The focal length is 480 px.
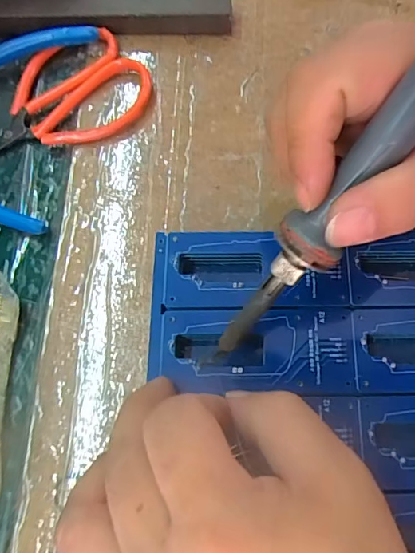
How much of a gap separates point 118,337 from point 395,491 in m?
0.149

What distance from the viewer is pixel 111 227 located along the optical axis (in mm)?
270

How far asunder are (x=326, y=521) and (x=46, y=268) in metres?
0.194

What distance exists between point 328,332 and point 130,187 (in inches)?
5.41

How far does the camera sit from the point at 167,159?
0.281 meters

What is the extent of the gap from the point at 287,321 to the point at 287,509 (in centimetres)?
10.1

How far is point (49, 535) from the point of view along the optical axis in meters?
0.224

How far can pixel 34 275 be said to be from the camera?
10.61 inches

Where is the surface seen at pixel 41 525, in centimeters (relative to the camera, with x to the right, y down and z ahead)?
(-7.3, 11.2, 22.6)

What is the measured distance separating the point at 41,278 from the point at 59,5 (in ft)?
0.563

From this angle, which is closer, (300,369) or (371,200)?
(371,200)

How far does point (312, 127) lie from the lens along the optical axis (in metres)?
0.161

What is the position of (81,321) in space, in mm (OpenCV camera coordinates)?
(-63, 24, 255)

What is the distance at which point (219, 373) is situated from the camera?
0.221m

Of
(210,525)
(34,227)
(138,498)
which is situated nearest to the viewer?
(210,525)

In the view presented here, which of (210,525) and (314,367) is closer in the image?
(210,525)

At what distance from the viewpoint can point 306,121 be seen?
0.526 feet

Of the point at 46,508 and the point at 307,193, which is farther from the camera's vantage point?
the point at 46,508

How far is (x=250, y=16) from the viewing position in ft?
1.017

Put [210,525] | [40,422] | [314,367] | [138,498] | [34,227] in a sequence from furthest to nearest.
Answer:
[34,227] > [40,422] > [314,367] > [138,498] > [210,525]

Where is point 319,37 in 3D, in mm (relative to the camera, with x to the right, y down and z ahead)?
(72, -152, 299)

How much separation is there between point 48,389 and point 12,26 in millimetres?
226

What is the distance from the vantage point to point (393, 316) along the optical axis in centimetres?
22.2
